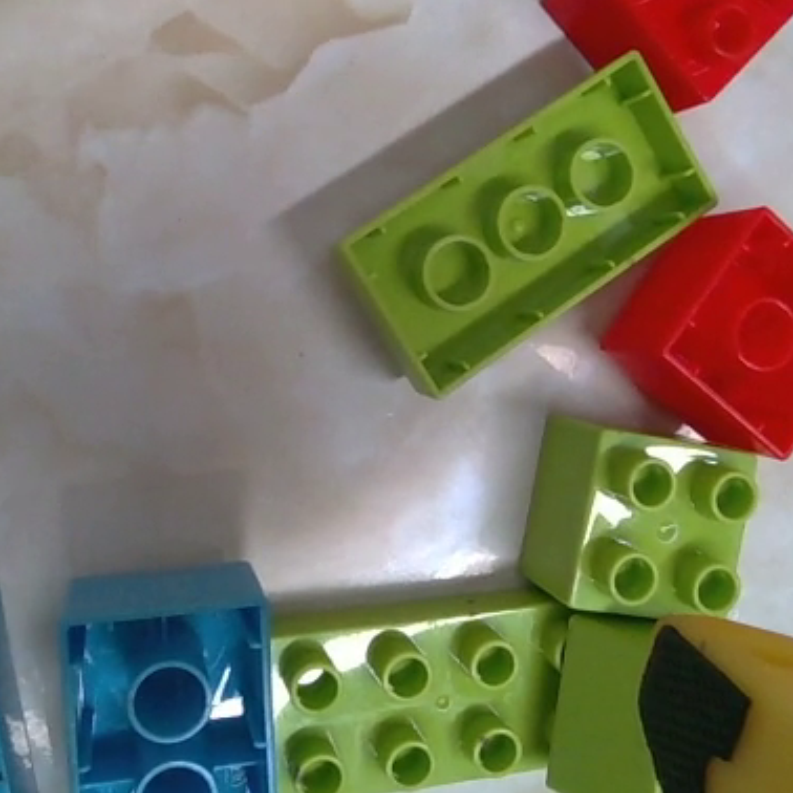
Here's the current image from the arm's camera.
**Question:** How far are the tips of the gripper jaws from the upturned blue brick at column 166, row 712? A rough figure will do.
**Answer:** ~5 cm

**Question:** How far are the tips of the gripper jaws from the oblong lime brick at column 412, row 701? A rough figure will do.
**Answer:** ~6 cm

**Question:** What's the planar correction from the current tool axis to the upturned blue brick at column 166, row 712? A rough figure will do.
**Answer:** left 2 cm; down 4 cm

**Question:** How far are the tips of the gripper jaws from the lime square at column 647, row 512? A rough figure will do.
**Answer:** ~8 cm

